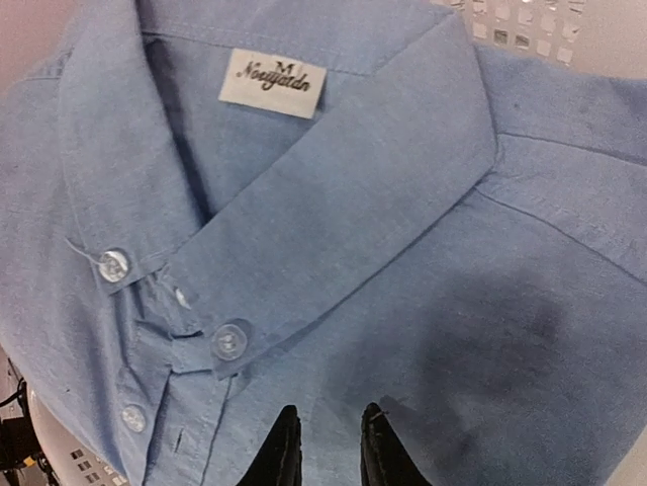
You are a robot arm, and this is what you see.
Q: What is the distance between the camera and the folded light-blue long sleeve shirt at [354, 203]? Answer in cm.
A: About 9.9 cm.
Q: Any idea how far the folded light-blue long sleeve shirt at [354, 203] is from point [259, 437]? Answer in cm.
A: About 8.8 cm.
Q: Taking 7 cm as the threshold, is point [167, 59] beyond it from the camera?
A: Yes.
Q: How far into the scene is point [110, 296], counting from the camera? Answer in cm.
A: About 11.3 cm.
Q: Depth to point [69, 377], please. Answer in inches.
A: About 4.4 in.
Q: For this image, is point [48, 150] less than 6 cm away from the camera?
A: No.
